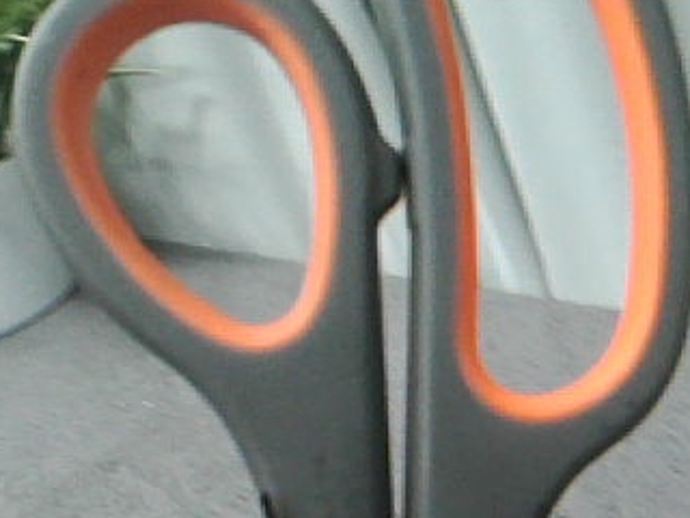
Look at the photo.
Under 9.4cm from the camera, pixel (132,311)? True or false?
False

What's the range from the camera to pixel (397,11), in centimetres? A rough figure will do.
13

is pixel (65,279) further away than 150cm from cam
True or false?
False

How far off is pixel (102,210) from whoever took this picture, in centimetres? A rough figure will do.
13

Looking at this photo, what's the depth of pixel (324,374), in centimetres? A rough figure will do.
12

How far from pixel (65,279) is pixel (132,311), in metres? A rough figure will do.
0.88

